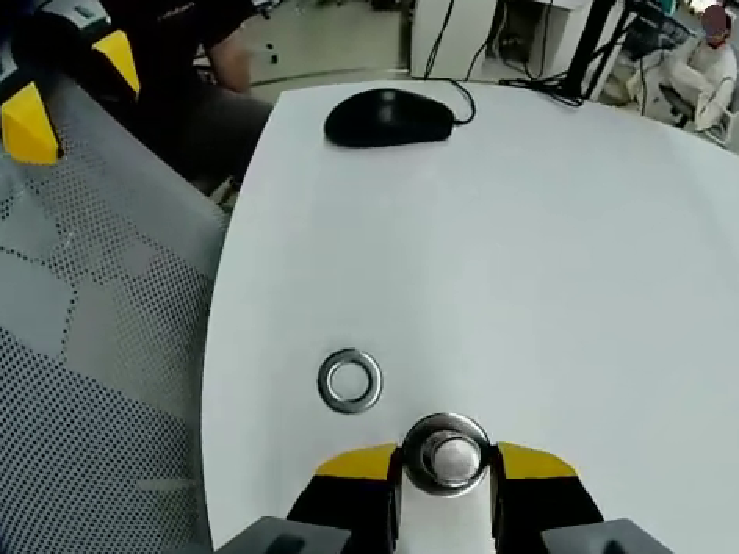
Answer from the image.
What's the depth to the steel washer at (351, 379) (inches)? 7.0 inches
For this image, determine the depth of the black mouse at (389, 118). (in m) 0.254 meters
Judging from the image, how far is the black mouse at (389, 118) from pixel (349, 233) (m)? 0.110 meters
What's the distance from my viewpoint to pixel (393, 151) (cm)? 26.6 centimeters
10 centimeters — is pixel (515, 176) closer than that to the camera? no
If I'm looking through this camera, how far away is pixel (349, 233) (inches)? 8.9 inches
